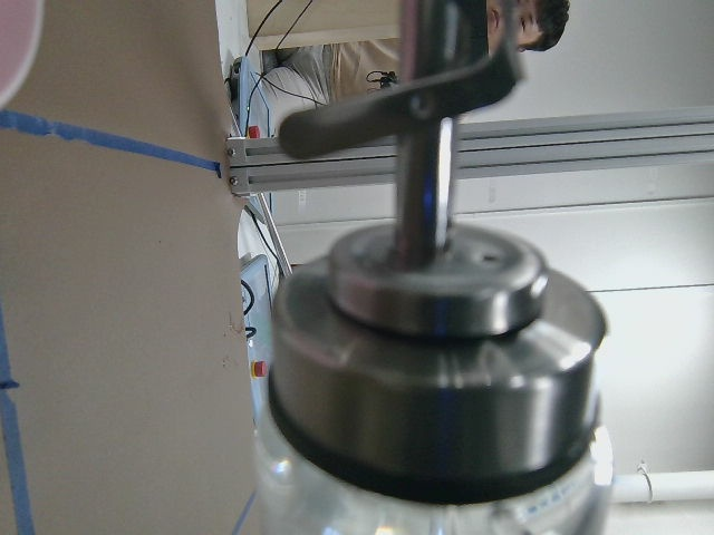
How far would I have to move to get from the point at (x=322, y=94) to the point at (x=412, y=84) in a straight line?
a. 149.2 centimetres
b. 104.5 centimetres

a.

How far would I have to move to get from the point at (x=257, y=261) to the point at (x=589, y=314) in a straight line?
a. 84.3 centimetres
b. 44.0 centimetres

a.

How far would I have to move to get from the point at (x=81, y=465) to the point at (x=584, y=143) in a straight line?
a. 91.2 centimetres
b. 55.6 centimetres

b.

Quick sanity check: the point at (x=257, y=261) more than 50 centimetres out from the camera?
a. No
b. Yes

b.

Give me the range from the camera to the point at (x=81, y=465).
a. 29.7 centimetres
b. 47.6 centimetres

a.

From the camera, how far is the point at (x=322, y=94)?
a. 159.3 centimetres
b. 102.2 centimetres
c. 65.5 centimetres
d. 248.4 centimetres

a.

